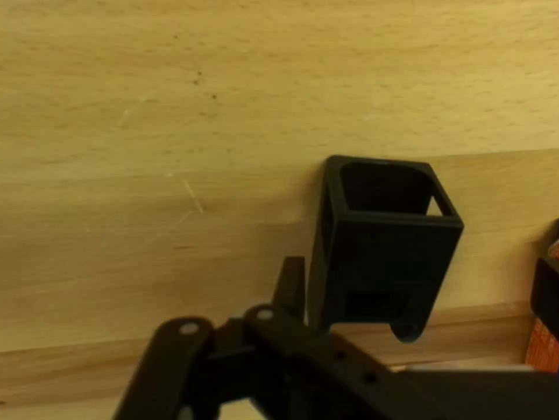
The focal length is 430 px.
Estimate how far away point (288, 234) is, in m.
0.20
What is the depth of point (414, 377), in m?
0.09
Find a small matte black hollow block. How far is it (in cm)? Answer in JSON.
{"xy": [383, 248], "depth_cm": 14.9}
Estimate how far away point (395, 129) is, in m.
0.17
